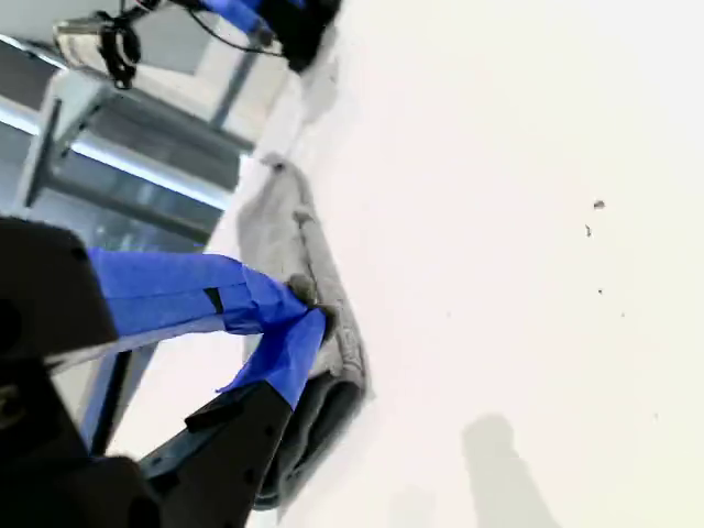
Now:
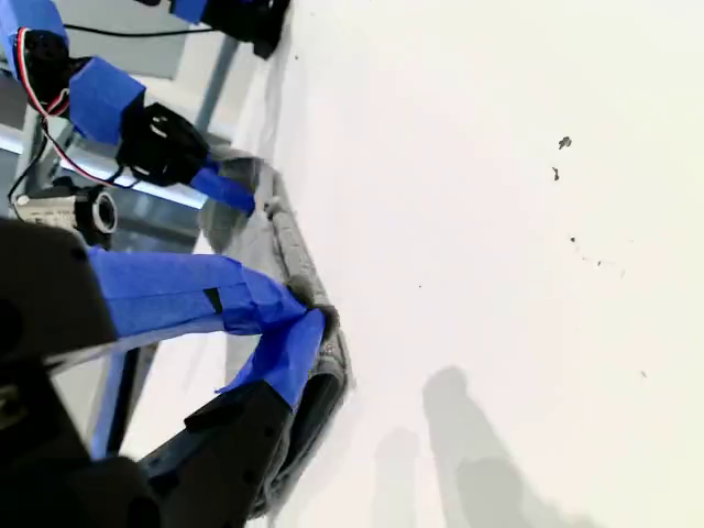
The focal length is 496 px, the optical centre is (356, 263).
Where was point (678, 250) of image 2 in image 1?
[694, 313]
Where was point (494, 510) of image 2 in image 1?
out of view
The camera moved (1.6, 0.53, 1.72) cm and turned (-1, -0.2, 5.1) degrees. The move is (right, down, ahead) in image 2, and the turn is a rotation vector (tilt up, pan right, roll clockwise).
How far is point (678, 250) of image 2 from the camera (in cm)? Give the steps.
In image 1: (694, 313)
Lens distortion: small
Corrected for the turn = (694, 313) rotated by (1, 0.2, -5.1) degrees = (699, 274)
Shift in y = 274 - 250 = 24 px
Pixels from centre = 274 - 263 = 11 px
Depth = (focal length × move down - pixels from centre × move ahead) / shift = (496 × 0.53 - 11 × 1.72) / 24 = (262.88 - 18.92) / 24 = 243.96 / 24 = 10.2 cm
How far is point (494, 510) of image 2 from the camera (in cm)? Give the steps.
In image 1: out of view, so can't triangulate
Depth by eye ≈ 12.1 cm
